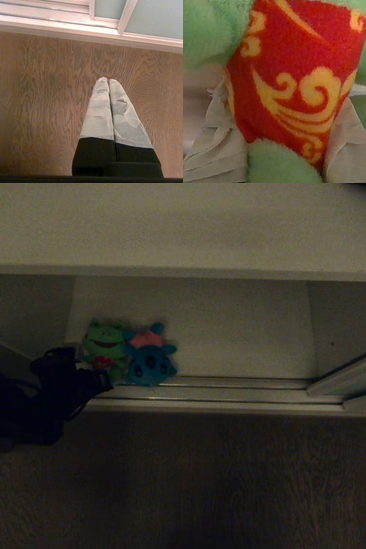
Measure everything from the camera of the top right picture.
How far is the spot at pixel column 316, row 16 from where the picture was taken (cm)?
Roughly 10 cm from the viewpoint.
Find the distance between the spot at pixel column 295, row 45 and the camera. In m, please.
0.10 m or so.
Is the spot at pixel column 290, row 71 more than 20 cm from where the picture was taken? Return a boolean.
False
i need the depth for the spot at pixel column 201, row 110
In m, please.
Its depth is about 0.17 m.
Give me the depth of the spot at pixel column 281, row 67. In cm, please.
It's roughly 10 cm from the lens.
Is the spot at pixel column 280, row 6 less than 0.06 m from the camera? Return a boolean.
False
